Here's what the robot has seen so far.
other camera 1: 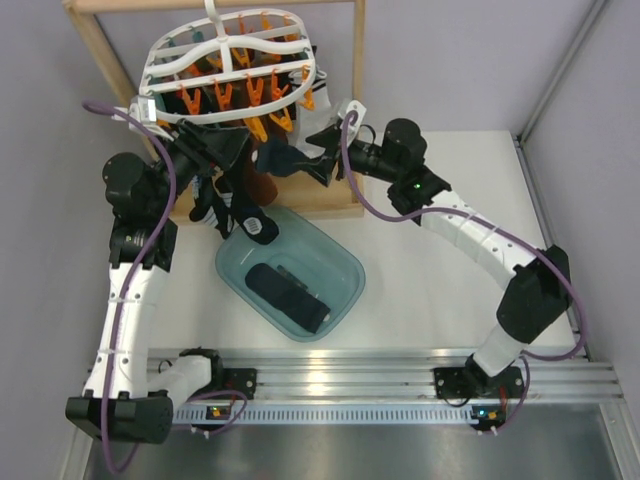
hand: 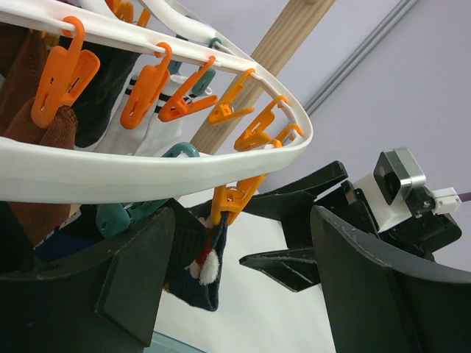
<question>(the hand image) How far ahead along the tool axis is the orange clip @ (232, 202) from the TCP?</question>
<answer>Approximately 1.3 inches.</answer>
